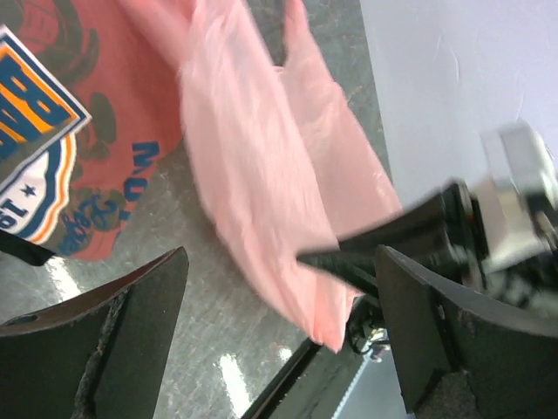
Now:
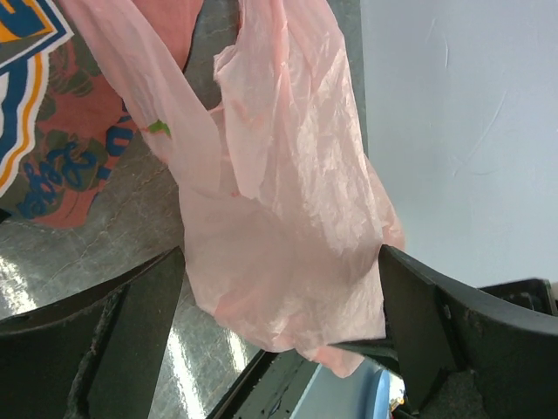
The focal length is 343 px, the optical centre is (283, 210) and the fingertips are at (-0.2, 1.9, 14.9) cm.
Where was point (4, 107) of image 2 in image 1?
[46, 177]
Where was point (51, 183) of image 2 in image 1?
[83, 227]
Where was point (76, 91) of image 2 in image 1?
[97, 156]
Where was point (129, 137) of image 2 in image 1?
[144, 184]
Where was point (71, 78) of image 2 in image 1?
[92, 148]
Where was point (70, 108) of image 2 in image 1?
[93, 170]
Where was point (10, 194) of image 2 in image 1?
[52, 238]
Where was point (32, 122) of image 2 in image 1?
[66, 184]
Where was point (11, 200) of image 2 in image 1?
[54, 242]
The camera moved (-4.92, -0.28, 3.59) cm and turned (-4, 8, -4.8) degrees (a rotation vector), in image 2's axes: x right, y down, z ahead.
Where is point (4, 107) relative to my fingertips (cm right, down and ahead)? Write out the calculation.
Match in image 1: (46, 177)
Lens distortion: small
Without the rotation = (46, 177) rotated by (4, -8, 4.8) degrees = (-31, 123)
Disparity in x = -31 - 4 = -35 px
Pixels from centre = -31 - 283 = -314 px
Depth = (focal length * move right - pixels from centre * move ahead) / disparity = (343 * (-4.92) - (-314) * 3.59) / (-35) = (-1687.56 - (-1127.26)) / (-35) = -560.3 / (-35) = 16.0 cm
Right of the camera: about -13.2 cm
Down from the camera: about -4.9 cm
Offset = (right, down, depth) - fingertips = (-13.2, -4.9, 16.0) - (-0.2, 1.9, 14.9) = (-13.0, -6.8, 1.1) cm
Between the fingers? no
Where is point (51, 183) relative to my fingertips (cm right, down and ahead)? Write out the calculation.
Match in image 1: (83, 227)
Lens distortion: small
Without the rotation = (83, 227) rotated by (4, -8, 4.8) degrees = (13, 183)
Disparity in x = 13 - 51 = -38 px
Pixels from centre = 13 - 283 = -270 px
Depth = (focal length * move right - pixels from centre * move ahead) / disparity = (343 * (-4.92) - (-270) * 3.59) / (-38) = (-1687.56 - (-969.3)) / (-38) = -718.26 / (-38) = 18.9 cm
Right of the camera = (x - centre x) * depth / focal length = (51 - 283) * 18.9 / 343 = -12.8 cm
Down from the camera = (y - centre y) * depth / focal length = (183 - 210) * 18.9 / 343 = -1.5 cm
Offset = (right, down, depth) - fingertips = (-12.8, -1.5, 18.9) - (-0.2, 1.9, 14.9) = (-12.6, -3.4, 4.0) cm
Between the fingers? no
